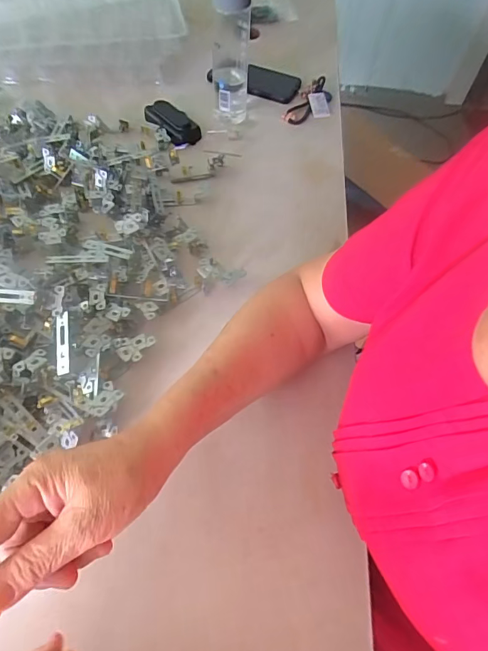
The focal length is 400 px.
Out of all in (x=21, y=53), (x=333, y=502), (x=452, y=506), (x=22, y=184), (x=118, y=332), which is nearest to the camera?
(x=452, y=506)

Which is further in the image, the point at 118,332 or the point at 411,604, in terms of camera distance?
the point at 118,332

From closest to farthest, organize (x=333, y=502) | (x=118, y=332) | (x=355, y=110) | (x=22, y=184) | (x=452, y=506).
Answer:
(x=452, y=506) → (x=333, y=502) → (x=118, y=332) → (x=22, y=184) → (x=355, y=110)

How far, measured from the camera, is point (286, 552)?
364 millimetres

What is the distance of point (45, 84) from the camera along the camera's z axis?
29.16 inches

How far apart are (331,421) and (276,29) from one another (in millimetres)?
880

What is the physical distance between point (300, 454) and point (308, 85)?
665mm

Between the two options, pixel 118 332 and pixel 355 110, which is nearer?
pixel 118 332

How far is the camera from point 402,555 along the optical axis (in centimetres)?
26.4

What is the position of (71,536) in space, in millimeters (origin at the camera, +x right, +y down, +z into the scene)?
(-103, 126, 239)

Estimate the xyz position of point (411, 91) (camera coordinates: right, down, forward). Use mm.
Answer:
(888, -1237, 2125)

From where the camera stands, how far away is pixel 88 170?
0.558 meters

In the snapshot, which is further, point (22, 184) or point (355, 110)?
point (355, 110)

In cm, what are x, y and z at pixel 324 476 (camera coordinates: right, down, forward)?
(8.0, 15.1, 40.1)

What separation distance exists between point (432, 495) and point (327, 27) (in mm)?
1082

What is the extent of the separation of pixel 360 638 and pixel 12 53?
0.938 m

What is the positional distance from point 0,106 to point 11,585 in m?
0.794

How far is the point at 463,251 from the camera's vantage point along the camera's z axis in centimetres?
26.2

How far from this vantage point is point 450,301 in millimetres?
259

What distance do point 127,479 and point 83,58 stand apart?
742 millimetres

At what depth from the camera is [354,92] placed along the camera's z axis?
2215 millimetres

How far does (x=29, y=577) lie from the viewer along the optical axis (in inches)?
9.19

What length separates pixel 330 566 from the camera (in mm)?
359
